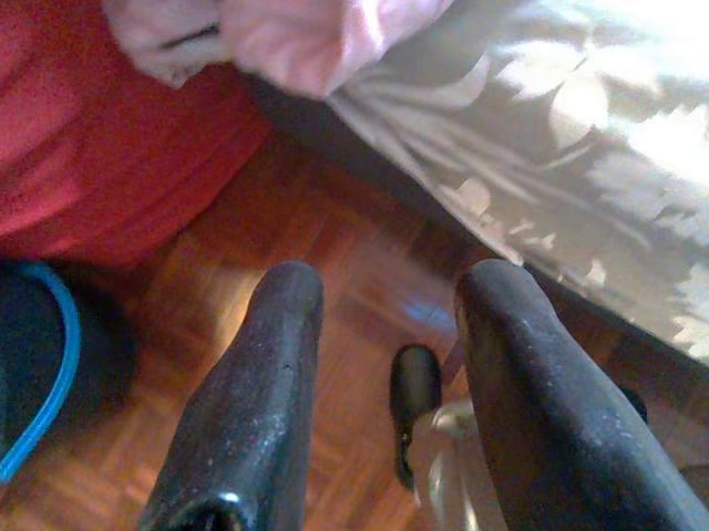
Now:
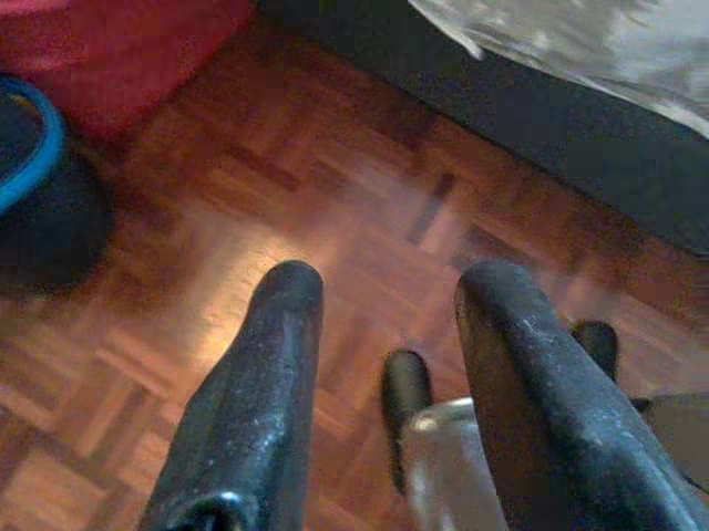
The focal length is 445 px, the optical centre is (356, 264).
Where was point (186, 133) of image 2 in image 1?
[205, 262]
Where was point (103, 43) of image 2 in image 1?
[119, 216]
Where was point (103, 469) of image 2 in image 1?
out of view
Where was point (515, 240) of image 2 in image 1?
hidden
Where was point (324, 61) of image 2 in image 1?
[345, 179]
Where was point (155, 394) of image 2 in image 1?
out of view
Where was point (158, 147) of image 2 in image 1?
[178, 278]
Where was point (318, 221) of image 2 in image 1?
[346, 353]
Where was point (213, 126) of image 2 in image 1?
[233, 254]
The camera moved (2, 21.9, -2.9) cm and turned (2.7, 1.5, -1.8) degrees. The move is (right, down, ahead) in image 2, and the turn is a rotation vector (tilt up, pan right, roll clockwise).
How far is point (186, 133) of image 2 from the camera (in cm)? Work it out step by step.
Same point in image 1: (205, 262)
Lens distortion: small
Corrected for the turn = (205, 262) rotated by (-2.7, -1.5, 1.8) degrees = (192, 278)
Shift in y = 278 − 133 = 145 px
Pixels from centre = 278 − 264 = 14 px
Depth = (focal length × move down − pixels from centre × move ahead) ÷ shift = (445 × 21.9 − 14 × (-2.9)) ÷ 145 = (9745.5 − (-40.6)) ÷ 145 = 9786.1 ÷ 145 = 67.5 cm
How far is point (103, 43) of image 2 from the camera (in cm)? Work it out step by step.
Same point in image 1: (119, 216)
Lens distortion: small
Corrected for the turn = (119, 216) rotated by (-2.7, -1.5, 1.8) degrees = (106, 229)
Shift in y = 229 − 43 = 186 px
Pixels from centre = 229 − 264 = -35 px
Depth = (focal length × move down − pixels from centre × move ahead) ÷ shift = (445 × 21.9 − (-35) × (-2.9)) ÷ 186 = (9745.5 − 101.5) ÷ 186 = 9644 ÷ 186 = 51.8 cm
